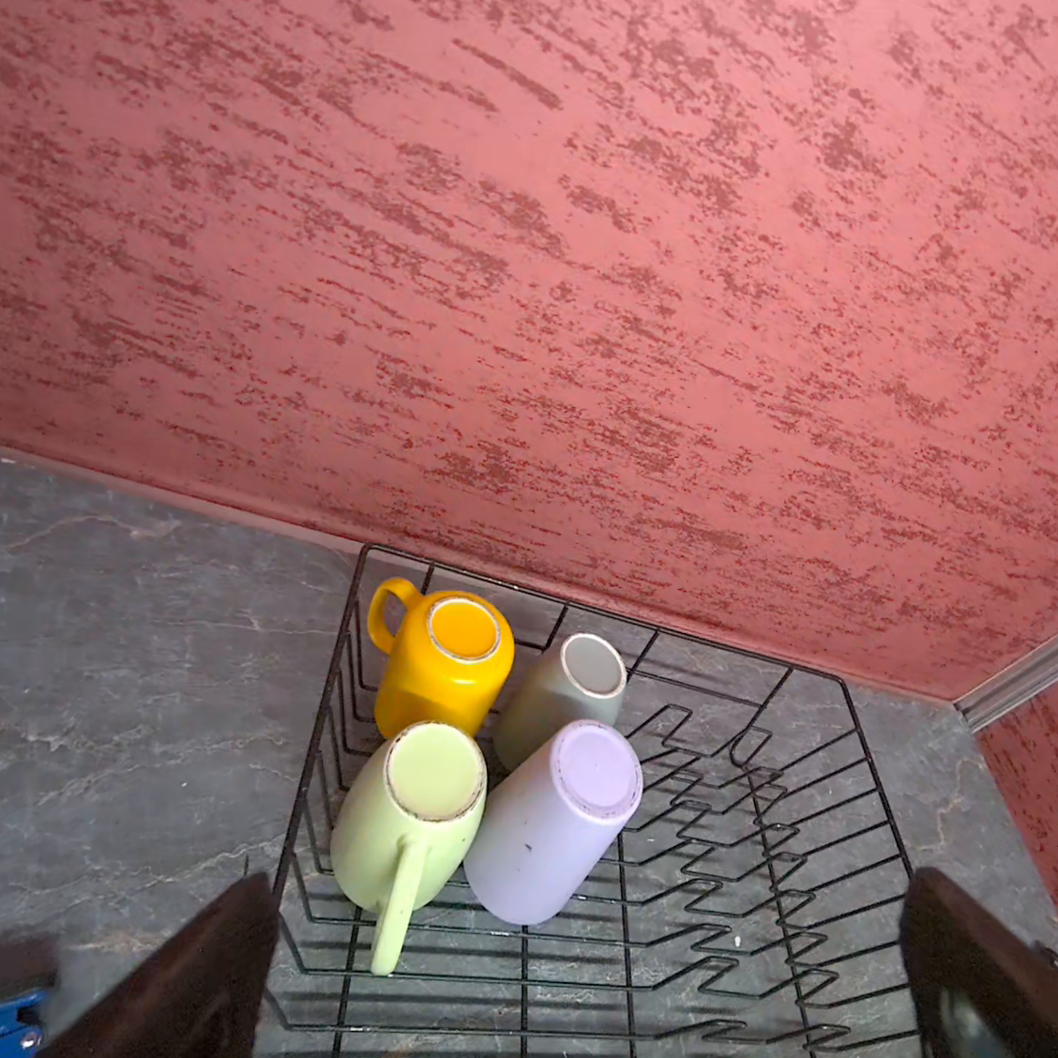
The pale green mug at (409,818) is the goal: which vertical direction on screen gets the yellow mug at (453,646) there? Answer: down
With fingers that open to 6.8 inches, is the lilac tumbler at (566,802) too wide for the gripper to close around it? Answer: Nope
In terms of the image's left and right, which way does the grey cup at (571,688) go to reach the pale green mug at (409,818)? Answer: left
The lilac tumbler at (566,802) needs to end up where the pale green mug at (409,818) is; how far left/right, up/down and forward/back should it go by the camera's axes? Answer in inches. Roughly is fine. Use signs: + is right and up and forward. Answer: -3, 0, -1
